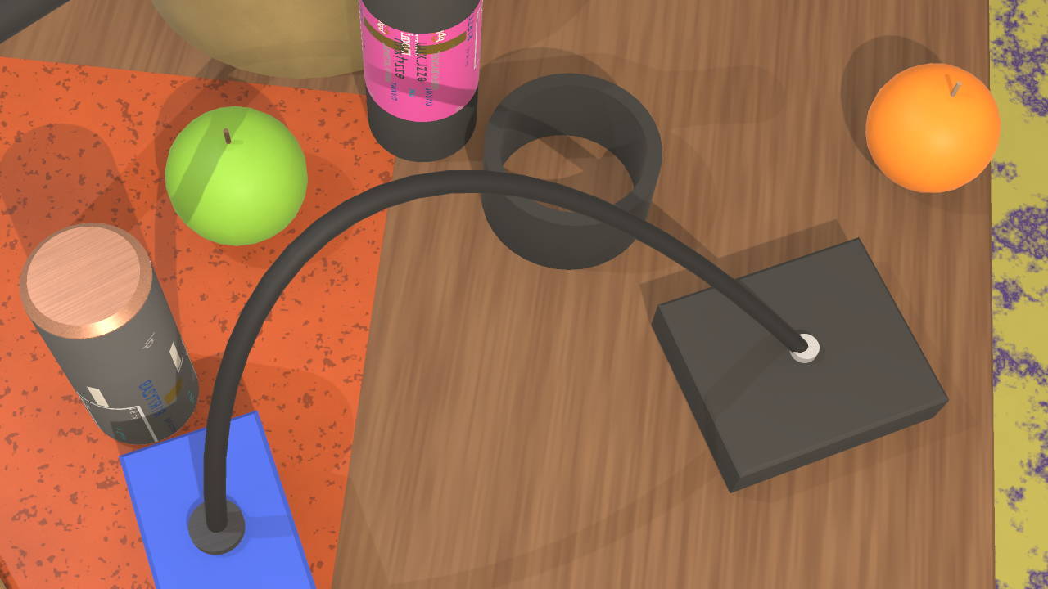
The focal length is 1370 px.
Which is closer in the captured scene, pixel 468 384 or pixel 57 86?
pixel 468 384

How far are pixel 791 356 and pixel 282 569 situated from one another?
268 millimetres

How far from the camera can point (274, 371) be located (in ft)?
2.257

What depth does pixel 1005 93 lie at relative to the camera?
6.079 ft

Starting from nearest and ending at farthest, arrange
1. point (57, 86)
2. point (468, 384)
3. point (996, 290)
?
point (468, 384), point (57, 86), point (996, 290)

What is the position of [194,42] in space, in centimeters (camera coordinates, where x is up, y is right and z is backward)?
(14.1, -18.3, -76.5)

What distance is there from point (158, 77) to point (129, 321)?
24.7cm

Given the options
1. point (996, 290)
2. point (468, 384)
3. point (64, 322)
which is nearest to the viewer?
point (64, 322)

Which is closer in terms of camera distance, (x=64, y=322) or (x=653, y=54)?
(x=64, y=322)

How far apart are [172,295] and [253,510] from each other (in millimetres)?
161

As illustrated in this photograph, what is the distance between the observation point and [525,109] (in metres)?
0.721

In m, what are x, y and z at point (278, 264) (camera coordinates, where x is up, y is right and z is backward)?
(0.011, -0.087, -0.486)

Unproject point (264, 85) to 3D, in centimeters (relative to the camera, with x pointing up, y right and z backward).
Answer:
(11.6, -14.4, -76.2)

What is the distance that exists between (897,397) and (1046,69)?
1363 mm

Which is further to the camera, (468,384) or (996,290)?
(996,290)

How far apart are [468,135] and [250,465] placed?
23.9 centimetres

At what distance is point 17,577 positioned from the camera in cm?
63.6

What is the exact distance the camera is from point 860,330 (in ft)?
2.251

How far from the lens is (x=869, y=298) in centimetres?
69.4

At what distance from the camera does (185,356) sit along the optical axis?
64.0 cm

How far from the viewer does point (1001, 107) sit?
6.045ft

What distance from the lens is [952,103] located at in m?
0.707

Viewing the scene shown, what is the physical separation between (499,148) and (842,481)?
239 mm
